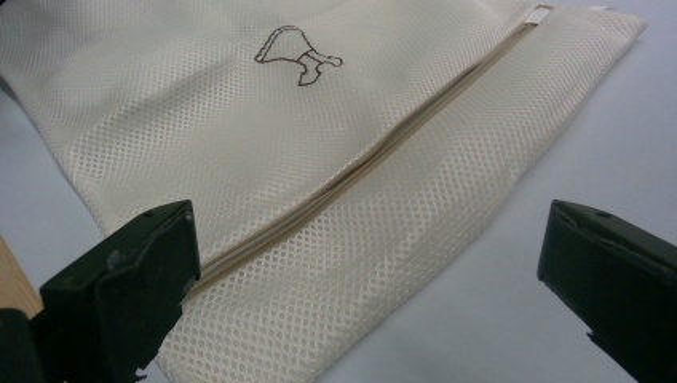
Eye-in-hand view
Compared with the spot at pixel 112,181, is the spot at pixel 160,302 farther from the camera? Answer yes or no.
No.
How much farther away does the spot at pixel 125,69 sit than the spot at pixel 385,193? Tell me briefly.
Something like 8.6 cm.
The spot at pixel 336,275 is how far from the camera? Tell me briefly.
Close to 16.9 cm.
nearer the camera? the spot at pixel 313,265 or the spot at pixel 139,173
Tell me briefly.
I'd say the spot at pixel 313,265.
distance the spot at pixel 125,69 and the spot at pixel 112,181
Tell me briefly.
10.5 cm
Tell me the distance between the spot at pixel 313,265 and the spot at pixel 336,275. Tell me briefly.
~1.3 cm
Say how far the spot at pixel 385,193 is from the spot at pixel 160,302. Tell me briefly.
13.5 cm or so.
